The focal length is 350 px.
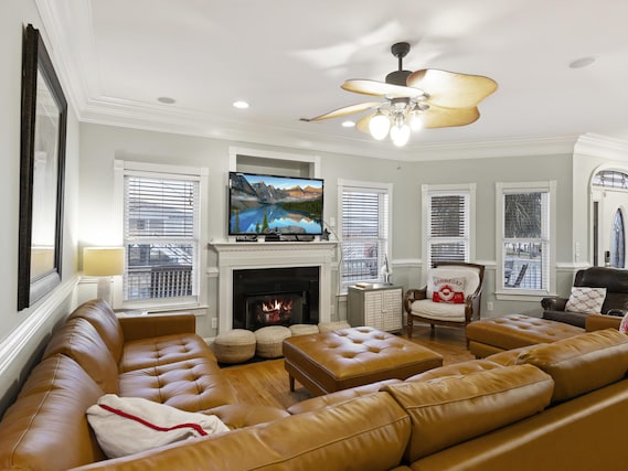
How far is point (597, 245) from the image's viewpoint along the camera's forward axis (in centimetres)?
509

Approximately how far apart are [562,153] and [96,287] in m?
5.80

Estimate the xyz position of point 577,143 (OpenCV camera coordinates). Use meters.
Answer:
(3.46, -1.20, 4.70)

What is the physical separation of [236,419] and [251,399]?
1.39m

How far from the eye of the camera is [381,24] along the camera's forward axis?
7.06 feet

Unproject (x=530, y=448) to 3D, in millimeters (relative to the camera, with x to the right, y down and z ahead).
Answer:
(634, 625, 1049)

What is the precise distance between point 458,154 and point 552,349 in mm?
4274

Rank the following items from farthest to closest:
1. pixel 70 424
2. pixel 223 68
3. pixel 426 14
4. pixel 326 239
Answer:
pixel 326 239 → pixel 223 68 → pixel 426 14 → pixel 70 424

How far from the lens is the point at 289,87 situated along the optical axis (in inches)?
122

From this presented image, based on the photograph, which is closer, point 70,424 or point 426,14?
point 70,424

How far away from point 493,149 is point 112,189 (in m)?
4.81

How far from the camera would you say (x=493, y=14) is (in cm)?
208

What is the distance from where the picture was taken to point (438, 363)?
2.57 meters

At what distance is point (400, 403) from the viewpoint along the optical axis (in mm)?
966

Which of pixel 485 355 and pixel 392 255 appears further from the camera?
pixel 392 255

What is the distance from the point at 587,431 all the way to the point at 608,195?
535cm

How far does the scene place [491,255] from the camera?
16.4 ft

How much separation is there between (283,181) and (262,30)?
216 cm

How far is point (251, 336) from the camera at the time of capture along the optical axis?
3703 mm

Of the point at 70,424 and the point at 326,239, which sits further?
the point at 326,239

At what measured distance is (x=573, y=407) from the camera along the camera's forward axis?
1.22 metres

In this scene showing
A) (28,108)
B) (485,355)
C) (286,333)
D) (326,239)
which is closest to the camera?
(28,108)

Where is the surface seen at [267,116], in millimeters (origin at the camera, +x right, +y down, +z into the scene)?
(-503, -1288, 3823)
